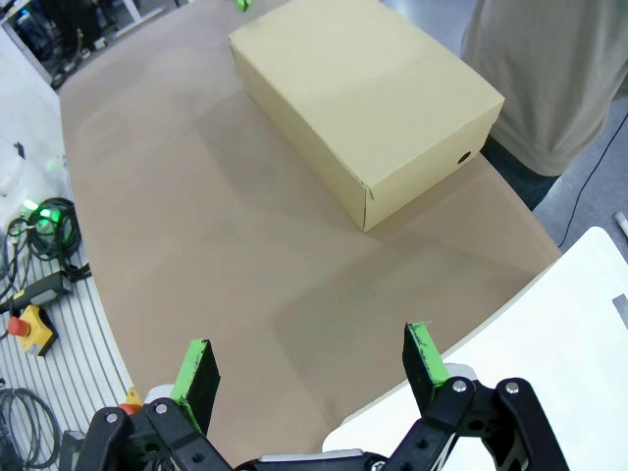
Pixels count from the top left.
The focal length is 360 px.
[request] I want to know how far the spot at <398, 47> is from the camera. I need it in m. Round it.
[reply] 0.41
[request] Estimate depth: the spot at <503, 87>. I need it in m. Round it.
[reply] 0.54
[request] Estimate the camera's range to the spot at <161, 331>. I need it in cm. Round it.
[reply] 44
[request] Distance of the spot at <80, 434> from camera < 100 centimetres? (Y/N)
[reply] Y
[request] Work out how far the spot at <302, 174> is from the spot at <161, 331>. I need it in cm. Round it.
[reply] 29
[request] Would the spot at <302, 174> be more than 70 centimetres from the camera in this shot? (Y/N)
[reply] N
